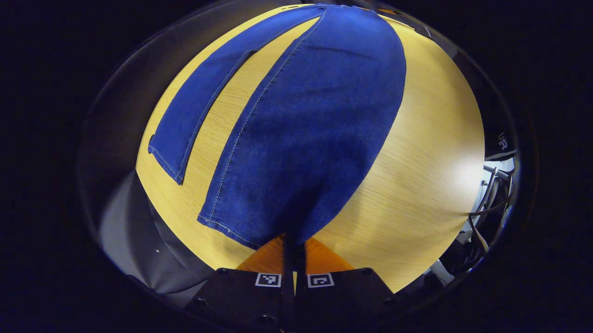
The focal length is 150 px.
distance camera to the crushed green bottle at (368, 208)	not found
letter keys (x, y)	letter keys not found
